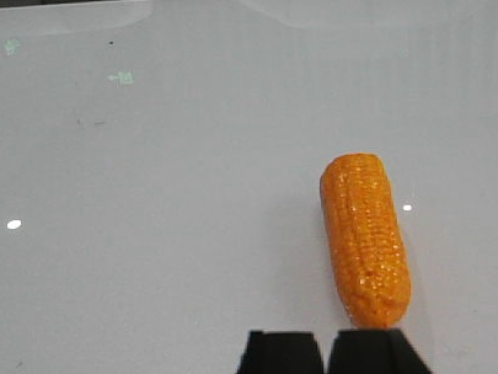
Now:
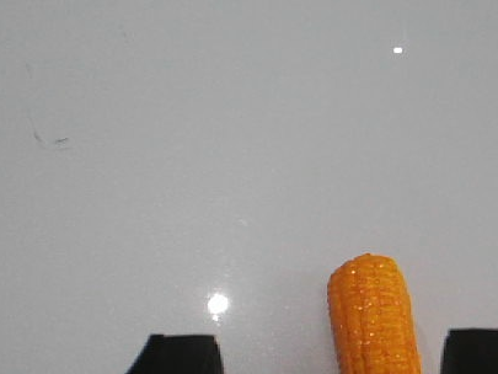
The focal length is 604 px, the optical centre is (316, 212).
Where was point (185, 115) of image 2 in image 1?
[205, 106]
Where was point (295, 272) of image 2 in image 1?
[293, 193]
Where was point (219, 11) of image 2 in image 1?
[240, 49]
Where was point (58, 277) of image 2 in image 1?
[86, 201]
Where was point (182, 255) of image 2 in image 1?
[195, 186]
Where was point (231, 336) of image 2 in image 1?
[234, 232]
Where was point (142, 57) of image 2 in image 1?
[172, 75]
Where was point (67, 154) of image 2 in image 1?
[102, 131]
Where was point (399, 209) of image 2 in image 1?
[386, 154]
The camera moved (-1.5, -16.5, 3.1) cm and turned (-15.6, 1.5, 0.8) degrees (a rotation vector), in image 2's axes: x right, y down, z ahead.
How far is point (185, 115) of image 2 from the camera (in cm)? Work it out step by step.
Match in image 1: (205, 106)
Lens distortion: small
Without the rotation = (205, 106) rotated by (15.6, -1.5, -0.8) degrees = (175, -76)
Shift in y = -76 - 115 = -191 px
Pixels from centre = -76 - 212 = -288 px
Depth = (focal length * move down - pixels from centre * move ahead) / shift = (604 * (-16.5) - (-288) * 3.1) / (-191) = (-9966 - (-892.8)) / (-191) = -9073.2 / (-191) = 47.5 cm
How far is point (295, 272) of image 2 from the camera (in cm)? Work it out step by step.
Match in image 1: (293, 193)
Lens distortion: small
Without the rotation = (293, 193) rotated by (15.6, -1.5, -0.8) degrees = (274, 23)
Shift in y = 23 - 272 = -249 px
Pixels from centre = 23 - 212 = -189 px
Depth = (focal length * move down - pixels from centre * move ahead) / shift = (604 * (-16.5) - (-189) * 3.1) / (-249) = (-9966 - (-585.9)) / (-249) = -9380.1 / (-249) = 37.7 cm
